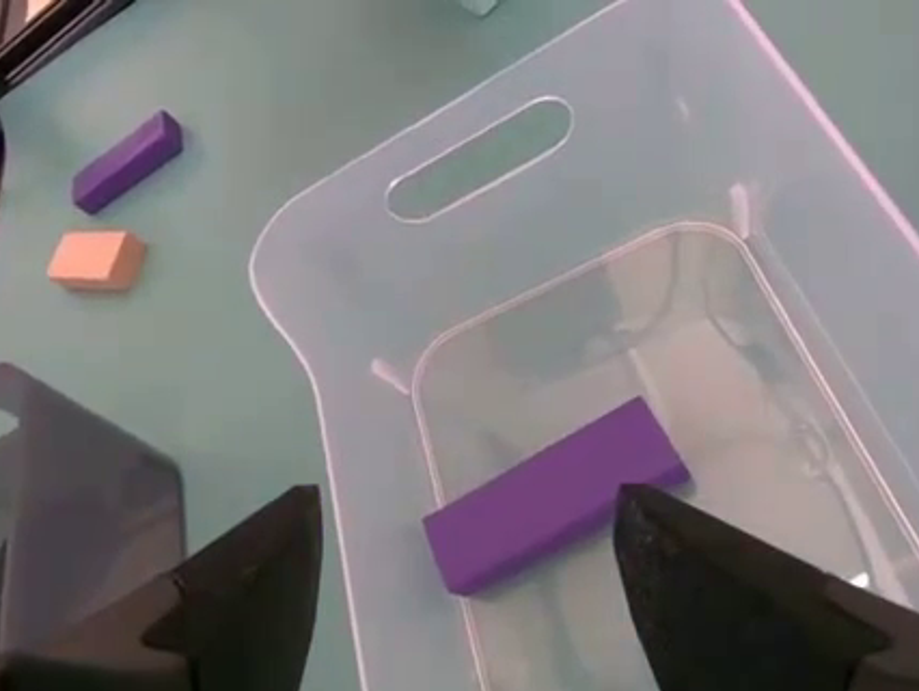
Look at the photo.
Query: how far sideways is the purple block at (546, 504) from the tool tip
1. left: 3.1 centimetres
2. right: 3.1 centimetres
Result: 2.
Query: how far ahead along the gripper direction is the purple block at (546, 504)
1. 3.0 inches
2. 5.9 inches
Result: 1.
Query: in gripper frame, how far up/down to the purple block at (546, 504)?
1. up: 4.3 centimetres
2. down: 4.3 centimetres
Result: 2.
